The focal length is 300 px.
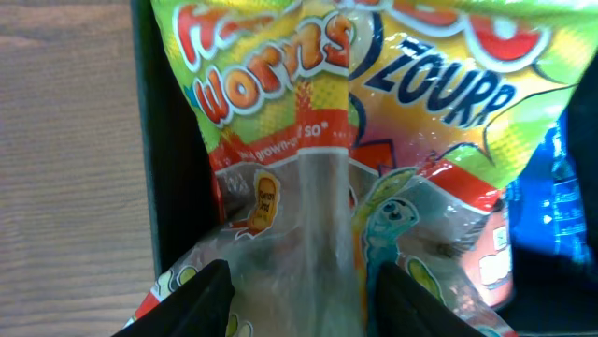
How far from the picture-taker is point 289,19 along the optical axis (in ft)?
0.257

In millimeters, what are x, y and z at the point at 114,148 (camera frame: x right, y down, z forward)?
(-114, -13, 184)

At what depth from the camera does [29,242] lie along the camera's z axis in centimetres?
19.0

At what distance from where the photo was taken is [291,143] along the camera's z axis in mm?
83

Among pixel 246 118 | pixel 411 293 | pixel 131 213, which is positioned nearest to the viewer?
pixel 411 293

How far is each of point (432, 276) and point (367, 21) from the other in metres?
0.069

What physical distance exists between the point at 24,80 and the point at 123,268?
0.128 m

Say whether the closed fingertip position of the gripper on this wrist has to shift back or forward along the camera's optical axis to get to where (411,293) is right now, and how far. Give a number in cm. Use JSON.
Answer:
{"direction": "back", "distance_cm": 2.5}

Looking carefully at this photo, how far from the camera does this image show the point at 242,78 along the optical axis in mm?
87

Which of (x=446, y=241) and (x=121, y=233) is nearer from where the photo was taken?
(x=446, y=241)

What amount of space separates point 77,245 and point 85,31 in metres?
0.131

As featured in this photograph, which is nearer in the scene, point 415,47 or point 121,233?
point 415,47

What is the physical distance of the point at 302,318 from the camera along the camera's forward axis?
7.4 cm

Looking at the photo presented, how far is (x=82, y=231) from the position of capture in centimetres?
18.9

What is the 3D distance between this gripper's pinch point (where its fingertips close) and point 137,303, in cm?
15.1

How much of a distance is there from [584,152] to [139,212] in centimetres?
23.8

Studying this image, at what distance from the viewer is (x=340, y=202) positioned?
0.239 feet

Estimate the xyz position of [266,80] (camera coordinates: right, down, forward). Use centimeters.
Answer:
(-1.0, -2.4, 8.4)

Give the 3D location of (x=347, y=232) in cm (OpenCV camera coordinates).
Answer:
(1.1, 1.5, 7.3)

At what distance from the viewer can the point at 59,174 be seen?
0.186m

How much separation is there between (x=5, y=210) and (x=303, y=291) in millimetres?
218

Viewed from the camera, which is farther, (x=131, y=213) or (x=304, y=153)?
(x=131, y=213)

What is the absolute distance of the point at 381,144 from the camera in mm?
83

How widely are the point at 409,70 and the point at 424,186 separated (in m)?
0.033

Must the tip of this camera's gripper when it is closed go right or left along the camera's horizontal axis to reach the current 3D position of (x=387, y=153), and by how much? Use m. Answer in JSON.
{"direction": "right", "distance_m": 0.024}

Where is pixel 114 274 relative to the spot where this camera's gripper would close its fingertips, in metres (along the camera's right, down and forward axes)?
(-0.118, 0.033, 0.096)

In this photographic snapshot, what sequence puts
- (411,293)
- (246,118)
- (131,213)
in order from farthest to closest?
1. (131,213)
2. (246,118)
3. (411,293)
